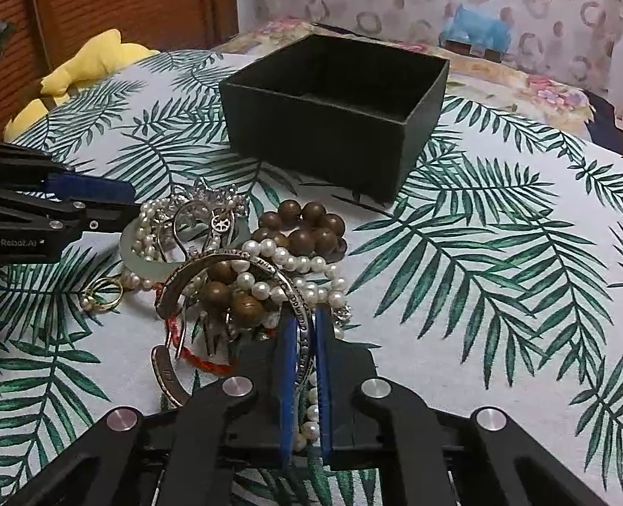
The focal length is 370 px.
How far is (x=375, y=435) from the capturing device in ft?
0.23

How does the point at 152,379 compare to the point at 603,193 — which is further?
the point at 603,193

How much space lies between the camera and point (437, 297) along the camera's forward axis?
0.18 metres

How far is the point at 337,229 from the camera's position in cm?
19.5

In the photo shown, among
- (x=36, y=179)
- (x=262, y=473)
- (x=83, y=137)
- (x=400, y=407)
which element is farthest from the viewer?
(x=83, y=137)

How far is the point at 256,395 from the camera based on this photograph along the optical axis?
8.0 cm

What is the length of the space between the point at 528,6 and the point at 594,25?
386mm

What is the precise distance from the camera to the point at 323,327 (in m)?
0.11

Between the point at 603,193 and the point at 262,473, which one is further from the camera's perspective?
the point at 603,193

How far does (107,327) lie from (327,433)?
0.474ft

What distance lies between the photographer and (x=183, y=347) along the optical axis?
0.16 metres

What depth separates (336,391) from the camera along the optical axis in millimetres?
82

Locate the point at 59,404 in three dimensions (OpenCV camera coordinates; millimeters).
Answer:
(-120, 76, 137)

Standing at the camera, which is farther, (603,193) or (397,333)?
(603,193)

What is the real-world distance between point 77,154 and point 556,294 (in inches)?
14.87

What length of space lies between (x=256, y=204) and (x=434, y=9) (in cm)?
203.1

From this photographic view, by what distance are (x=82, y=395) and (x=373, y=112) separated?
0.29 meters

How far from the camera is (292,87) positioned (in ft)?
0.98

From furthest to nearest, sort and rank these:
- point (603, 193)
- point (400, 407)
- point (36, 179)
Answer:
point (603, 193)
point (36, 179)
point (400, 407)

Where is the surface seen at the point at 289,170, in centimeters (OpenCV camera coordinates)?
(-1.5, -5.6, 24.7)

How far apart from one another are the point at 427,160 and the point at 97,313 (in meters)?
0.24

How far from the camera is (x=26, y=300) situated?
17.5cm

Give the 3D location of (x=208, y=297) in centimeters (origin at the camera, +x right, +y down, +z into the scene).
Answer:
(-4.4, 1.9, 15.3)
